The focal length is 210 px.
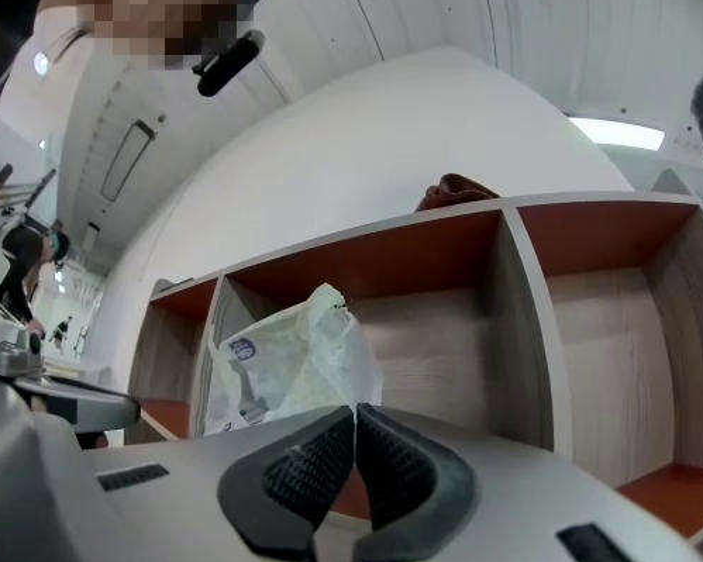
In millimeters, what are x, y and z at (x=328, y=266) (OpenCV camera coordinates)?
(-24, -15, 223)

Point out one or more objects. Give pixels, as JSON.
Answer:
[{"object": "pack", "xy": [288, 361]}]

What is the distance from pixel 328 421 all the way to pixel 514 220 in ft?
0.566

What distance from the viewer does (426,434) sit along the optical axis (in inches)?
2.54

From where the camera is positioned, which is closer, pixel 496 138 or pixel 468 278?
pixel 468 278

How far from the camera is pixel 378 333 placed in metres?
0.270

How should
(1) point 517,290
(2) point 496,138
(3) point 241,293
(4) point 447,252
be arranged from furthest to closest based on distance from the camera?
1. (2) point 496,138
2. (3) point 241,293
3. (4) point 447,252
4. (1) point 517,290

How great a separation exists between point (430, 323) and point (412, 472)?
20.8 centimetres

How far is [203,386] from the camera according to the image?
7.31 inches

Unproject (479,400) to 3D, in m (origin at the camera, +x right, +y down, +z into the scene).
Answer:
(0.139, 0.127, 0.188)

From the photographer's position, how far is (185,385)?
1.274ft

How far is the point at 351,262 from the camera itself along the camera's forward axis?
0.214 m

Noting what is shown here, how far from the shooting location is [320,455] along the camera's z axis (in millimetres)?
68

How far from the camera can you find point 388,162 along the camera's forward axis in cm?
42.5

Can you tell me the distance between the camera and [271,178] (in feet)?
2.045

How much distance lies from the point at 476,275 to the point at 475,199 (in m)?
0.103

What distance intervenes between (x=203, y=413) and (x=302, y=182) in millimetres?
527

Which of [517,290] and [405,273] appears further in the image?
[405,273]
